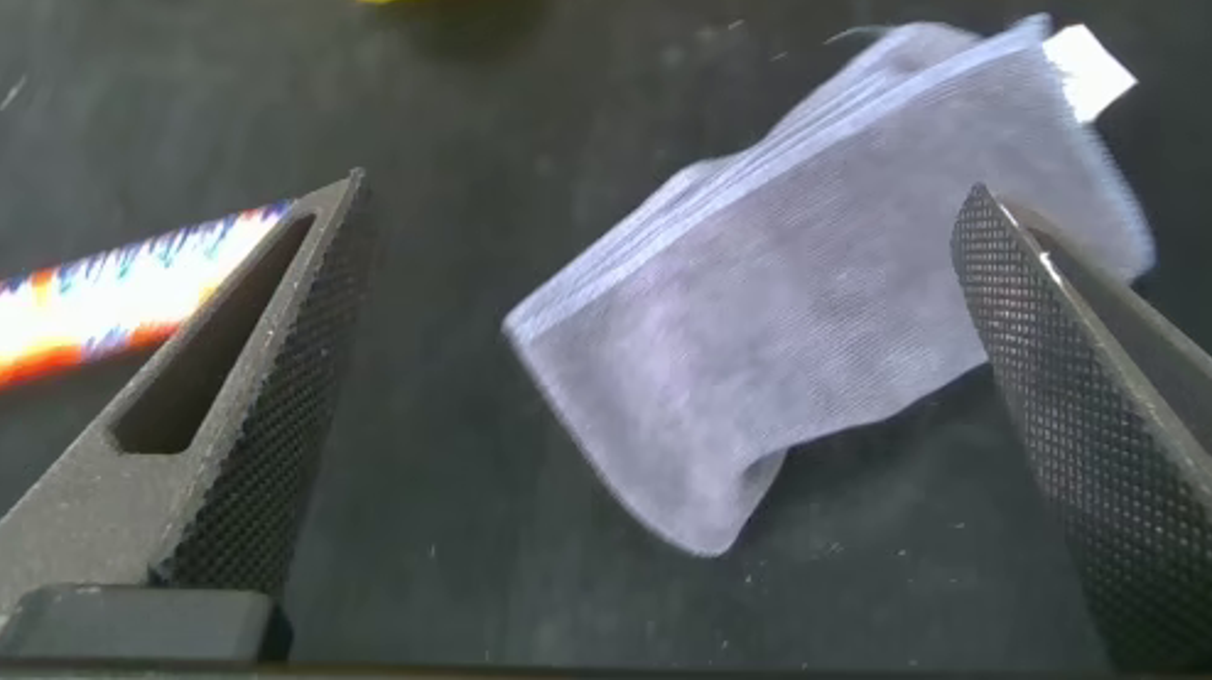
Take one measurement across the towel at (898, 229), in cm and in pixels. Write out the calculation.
True size ≈ 16.3 cm
Endpoints: (579, 443), (1073, 113)
Apparent size = √((1073 − 579)² + (443 − 113)²) = 594 px
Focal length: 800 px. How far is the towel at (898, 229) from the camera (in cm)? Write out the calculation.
Depth = focal length × true size ÷ apparent size = 800 × 16.3 ÷ 594 = 22.0 cm
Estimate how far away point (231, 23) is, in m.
0.266
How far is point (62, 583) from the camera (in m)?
0.066
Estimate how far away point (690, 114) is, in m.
0.249
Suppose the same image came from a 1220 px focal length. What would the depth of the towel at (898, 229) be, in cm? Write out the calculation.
Depth = focal length × true size ÷ apparent size = 1220 × 16.3 ÷ 594 = 33.5 cm
